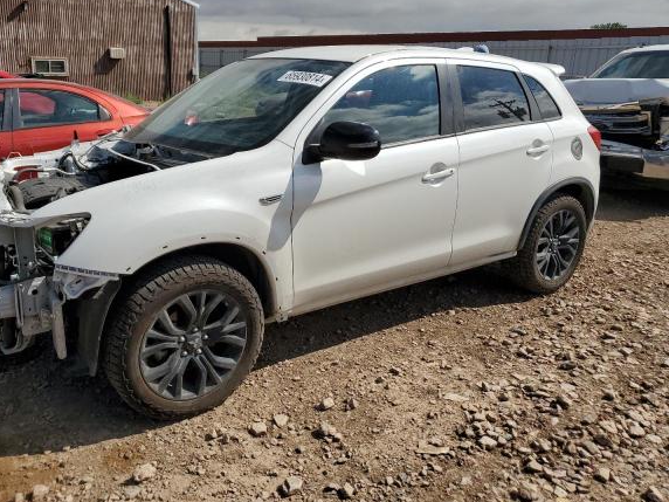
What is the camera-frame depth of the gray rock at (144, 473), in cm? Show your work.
Opposite edges: (131, 477), (156, 468)
Actual span across the line of sight ≈ 11.6 cm
Span in pixels = √((156 − 131)² + (477 − 468)²) = 27 px
Focal length ≈ 630 px
Depth = focal length × actual span / span in pixels = 630 × 11.6 / 27 = 270.7 cm
